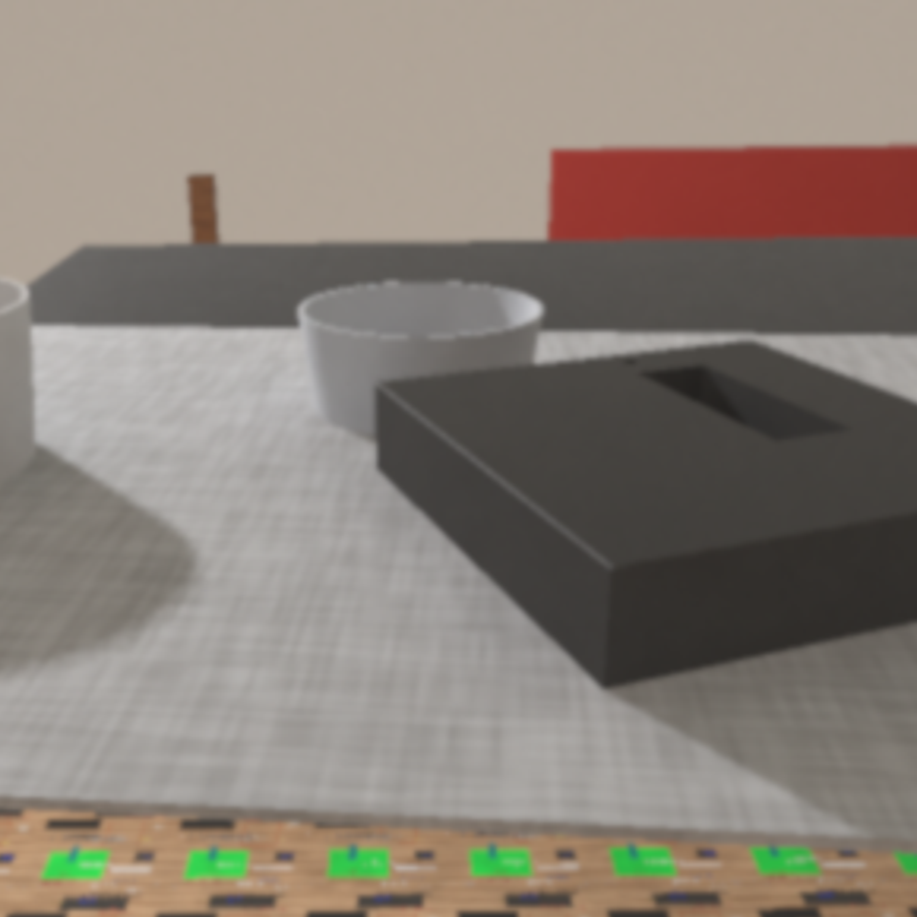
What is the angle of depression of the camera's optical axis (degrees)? 20 deg
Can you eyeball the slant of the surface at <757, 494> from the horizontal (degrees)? 0 deg
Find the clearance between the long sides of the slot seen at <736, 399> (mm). 24 millimeters
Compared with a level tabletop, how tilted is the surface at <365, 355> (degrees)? 83 deg
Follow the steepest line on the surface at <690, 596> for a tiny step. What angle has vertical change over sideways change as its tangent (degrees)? 90 deg
